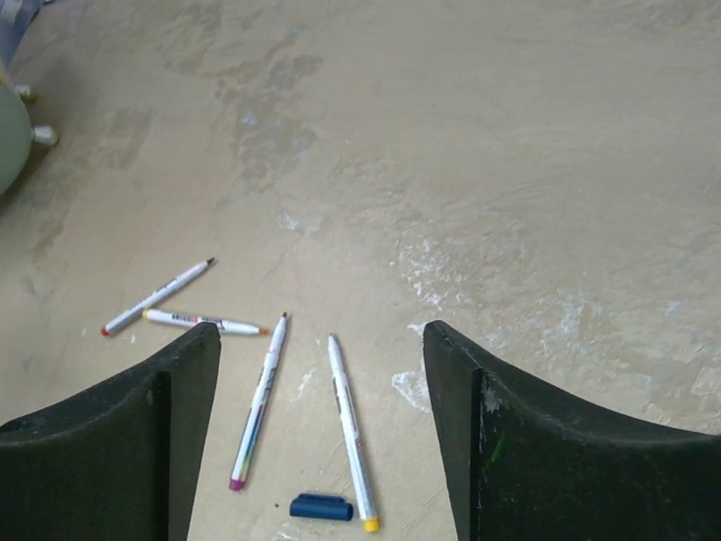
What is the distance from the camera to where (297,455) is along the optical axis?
33.5cm

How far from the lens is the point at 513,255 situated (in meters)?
0.325

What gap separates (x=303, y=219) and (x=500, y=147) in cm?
16.0

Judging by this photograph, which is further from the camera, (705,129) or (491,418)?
(705,129)

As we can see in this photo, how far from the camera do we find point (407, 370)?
0.326m

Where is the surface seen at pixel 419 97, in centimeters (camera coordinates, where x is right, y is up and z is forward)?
(4.7, 13.9, 39.6)

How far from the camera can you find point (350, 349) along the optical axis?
34.6cm

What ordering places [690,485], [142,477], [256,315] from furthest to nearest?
[256,315]
[142,477]
[690,485]

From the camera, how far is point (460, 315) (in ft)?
1.065

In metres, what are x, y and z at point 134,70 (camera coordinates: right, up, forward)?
(-0.277, 0.245, 0.577)

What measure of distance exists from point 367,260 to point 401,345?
70 mm

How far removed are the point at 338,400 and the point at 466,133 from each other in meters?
0.215

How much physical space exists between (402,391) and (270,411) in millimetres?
101

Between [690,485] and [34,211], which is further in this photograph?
[34,211]

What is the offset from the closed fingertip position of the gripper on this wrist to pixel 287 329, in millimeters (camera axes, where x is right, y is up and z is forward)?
(-44, -28, 223)

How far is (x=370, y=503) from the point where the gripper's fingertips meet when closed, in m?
0.199

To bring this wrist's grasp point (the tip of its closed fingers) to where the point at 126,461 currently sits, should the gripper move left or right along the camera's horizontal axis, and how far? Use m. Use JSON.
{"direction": "left", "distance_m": 0.026}

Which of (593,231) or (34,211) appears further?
(34,211)

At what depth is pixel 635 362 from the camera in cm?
27.8

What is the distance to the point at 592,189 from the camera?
0.319 metres

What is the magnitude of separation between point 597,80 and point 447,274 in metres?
0.167

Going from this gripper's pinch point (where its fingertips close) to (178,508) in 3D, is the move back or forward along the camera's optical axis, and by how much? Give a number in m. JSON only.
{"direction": "back", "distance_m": 0.044}

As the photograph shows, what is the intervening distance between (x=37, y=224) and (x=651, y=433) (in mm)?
649

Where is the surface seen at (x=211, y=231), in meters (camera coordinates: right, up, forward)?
(-0.136, 0.035, 0.436)

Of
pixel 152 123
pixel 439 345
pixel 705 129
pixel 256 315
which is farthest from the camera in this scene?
pixel 152 123

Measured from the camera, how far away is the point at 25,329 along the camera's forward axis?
1.633 feet

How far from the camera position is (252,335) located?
0.382 m
